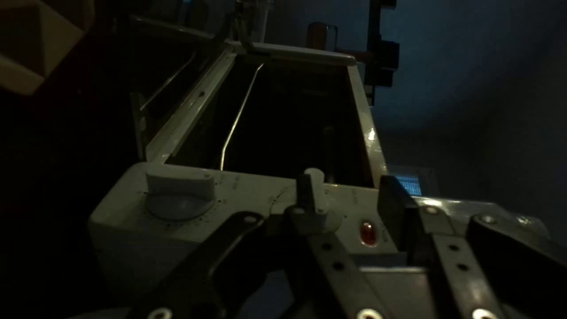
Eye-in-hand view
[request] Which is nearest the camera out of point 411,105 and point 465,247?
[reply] point 465,247
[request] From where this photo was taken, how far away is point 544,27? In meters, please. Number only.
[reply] 2.009
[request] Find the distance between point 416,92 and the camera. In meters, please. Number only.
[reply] 2.477
